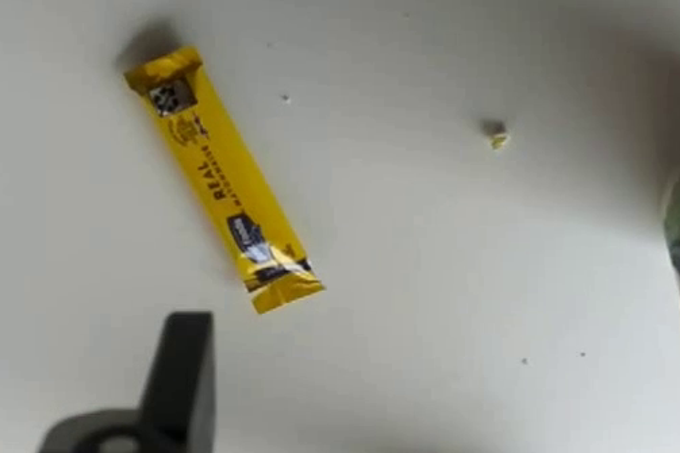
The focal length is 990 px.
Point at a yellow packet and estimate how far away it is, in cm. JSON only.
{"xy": [172, 84], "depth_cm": 33.8}
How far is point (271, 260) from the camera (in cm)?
36.7
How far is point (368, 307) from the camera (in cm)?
39.1
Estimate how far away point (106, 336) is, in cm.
40.8
